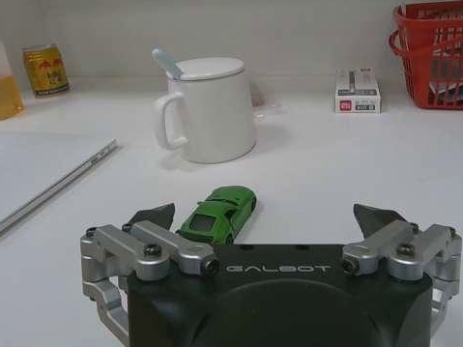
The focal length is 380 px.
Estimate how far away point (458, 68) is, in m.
0.445
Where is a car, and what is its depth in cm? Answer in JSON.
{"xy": [218, 215], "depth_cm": 27.6}
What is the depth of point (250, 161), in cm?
40.0
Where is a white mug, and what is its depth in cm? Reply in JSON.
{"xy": [211, 110], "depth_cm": 38.2}
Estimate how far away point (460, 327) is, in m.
0.204
